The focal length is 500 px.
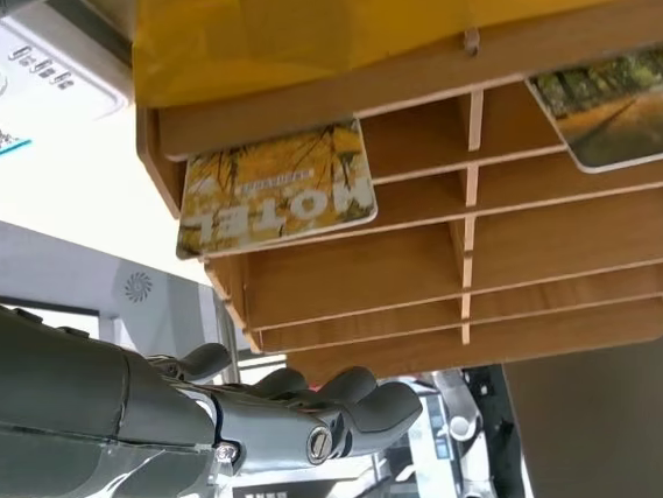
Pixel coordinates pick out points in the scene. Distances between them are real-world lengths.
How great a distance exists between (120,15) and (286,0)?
0.068 meters

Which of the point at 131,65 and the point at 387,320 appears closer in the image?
the point at 131,65

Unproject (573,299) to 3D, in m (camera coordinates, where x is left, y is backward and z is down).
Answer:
(-0.116, -0.252, 0.024)

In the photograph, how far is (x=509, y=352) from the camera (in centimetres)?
27.5

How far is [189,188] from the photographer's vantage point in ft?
0.506

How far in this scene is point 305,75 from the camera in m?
0.162

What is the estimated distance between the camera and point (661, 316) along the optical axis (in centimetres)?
27.1

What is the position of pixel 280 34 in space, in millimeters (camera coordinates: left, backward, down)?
(17, -166, -71)

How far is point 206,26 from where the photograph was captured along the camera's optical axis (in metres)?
0.171

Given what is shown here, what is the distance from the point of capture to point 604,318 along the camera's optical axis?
275 millimetres

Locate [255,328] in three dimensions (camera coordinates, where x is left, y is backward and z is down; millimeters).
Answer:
(37, -241, 38)

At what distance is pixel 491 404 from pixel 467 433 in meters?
0.170

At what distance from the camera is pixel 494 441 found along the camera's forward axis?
1.884 metres

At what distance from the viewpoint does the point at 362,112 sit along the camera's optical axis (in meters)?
0.156

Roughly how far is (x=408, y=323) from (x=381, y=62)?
0.139m

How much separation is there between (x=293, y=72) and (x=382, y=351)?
0.565 ft

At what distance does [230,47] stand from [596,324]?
0.230 m

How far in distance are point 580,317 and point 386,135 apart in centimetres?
16.5

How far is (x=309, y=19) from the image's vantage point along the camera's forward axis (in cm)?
16.5
